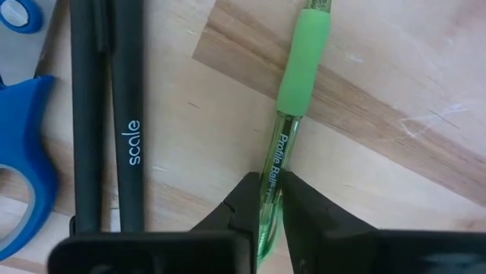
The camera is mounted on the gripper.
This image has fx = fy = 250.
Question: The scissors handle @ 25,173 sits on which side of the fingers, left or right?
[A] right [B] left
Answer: [B] left

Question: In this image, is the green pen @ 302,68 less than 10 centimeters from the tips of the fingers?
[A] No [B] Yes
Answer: [B] Yes

